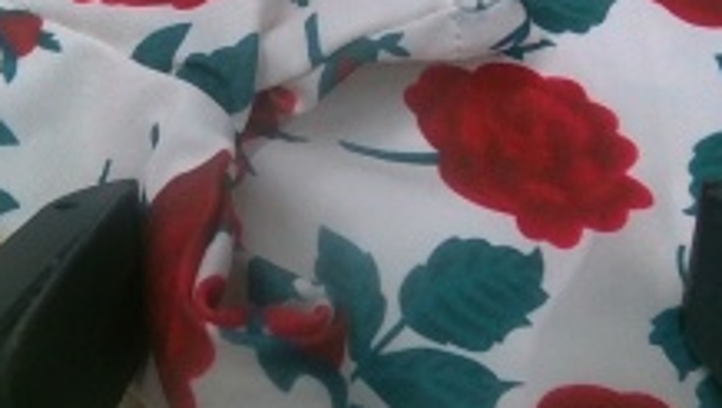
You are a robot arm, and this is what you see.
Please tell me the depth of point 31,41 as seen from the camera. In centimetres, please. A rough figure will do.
10 cm

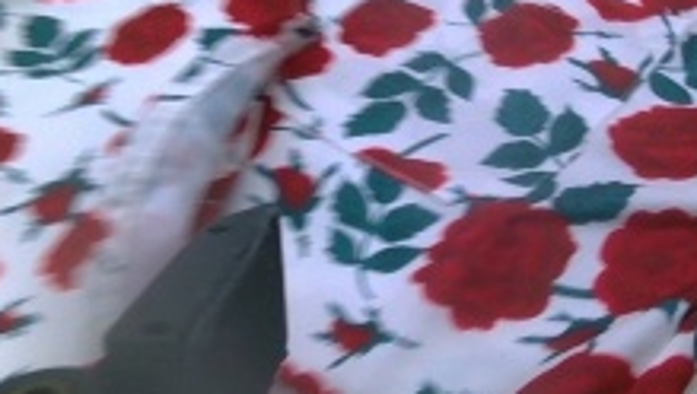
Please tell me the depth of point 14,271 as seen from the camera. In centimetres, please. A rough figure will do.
18 cm

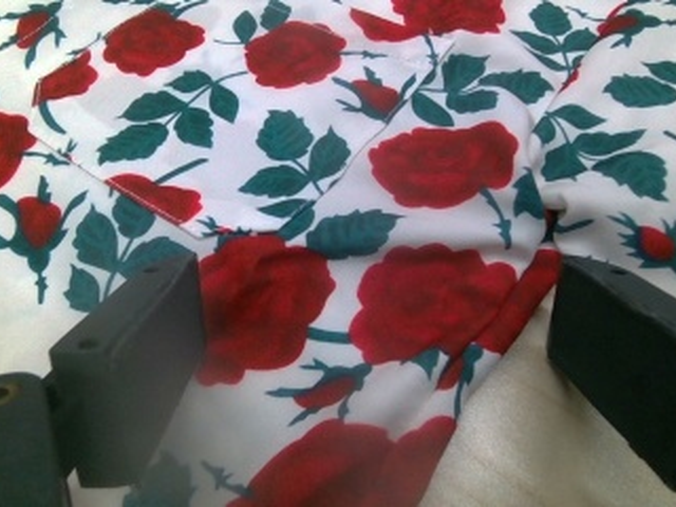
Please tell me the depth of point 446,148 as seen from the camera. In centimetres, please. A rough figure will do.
12 cm

